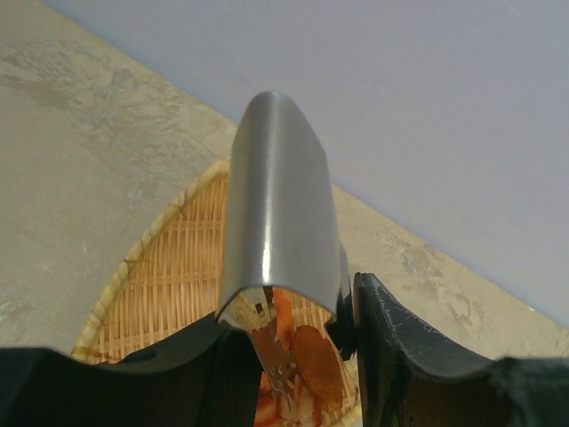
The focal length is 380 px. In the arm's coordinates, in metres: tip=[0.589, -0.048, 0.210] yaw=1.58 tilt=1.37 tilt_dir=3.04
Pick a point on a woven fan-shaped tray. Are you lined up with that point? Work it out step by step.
Woven fan-shaped tray: pixel (158, 297)
Going straight down, the gripper lands at: (204, 350)
Error right in the picture ≈ -0.042 m
Error up in the picture ≈ 0.029 m
Picture right, in the arm's axes = (cos(yaw), sin(yaw)) = (cos(1.58), sin(1.58)) = (-0.009, 1.000)
Picture up, in the arm's axes = (-sin(yaw), cos(yaw)) = (-1.000, -0.009)
Move = error right · picture right + error up · picture up = -0.042 · (-0.009, 1.000) + 0.029 · (-1.000, -0.009) = (-0.029, -0.042) m
Goal = tip + move = (0.589, -0.048) + (-0.029, -0.042) = (0.560, -0.090) m
Length of the move = √((-0.029)² + (-0.042)²) = 0.051 m
Lined up (within 0.02 m)? 0.051 ≥ 0.02, so no
